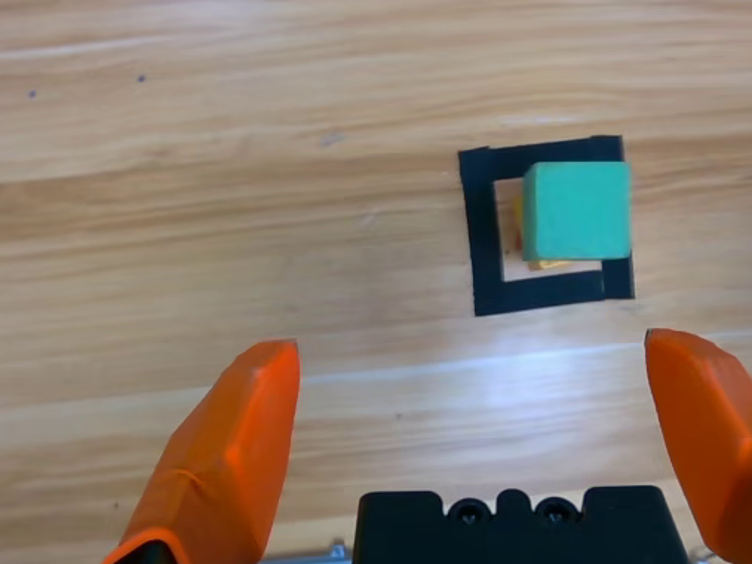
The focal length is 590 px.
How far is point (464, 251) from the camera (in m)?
0.365
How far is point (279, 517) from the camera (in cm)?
37.3
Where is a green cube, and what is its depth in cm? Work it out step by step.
Pixel: (576, 204)
Opposite edges: (576, 162), (576, 258)
Size in the image = 258 - 162 = 96 px
Physical size ~ 4.8 cm
Distance from the camera = focal length * physical size / size in the image = 590 * 4.8 / 96 = 29.5 cm
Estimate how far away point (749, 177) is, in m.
0.365
